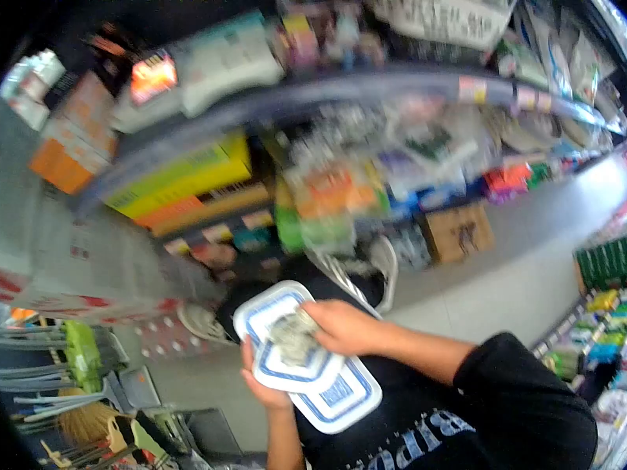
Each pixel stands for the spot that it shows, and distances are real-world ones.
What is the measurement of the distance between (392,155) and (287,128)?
0.250 m

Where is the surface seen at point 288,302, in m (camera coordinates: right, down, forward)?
(-0.045, 0.122, 0.422)

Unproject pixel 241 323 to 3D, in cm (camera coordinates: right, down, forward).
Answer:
(-13.0, 15.4, 39.3)

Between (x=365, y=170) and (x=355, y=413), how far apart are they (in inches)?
20.45

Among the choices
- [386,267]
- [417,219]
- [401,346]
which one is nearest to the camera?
[401,346]

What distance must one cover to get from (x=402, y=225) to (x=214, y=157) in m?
0.731

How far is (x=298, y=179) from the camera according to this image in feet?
1.529

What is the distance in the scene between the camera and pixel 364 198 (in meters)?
0.503

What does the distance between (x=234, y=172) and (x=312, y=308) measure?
11.53 inches

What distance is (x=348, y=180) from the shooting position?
0.480 meters

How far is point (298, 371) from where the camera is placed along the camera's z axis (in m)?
0.370

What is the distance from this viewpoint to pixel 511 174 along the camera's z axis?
826 millimetres

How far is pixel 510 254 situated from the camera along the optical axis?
99.3 cm

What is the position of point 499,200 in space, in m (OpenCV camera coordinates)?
(0.913, -0.182, 0.921)

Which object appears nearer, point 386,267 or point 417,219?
point 386,267

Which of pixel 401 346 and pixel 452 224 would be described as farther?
pixel 452 224

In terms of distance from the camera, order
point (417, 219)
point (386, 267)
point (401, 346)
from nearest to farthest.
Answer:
point (401, 346), point (386, 267), point (417, 219)

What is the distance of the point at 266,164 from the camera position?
1.680ft

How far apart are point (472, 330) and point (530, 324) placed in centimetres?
70.0

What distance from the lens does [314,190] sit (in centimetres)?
47.6

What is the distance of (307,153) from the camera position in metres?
0.425

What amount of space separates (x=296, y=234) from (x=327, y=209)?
0.084 m
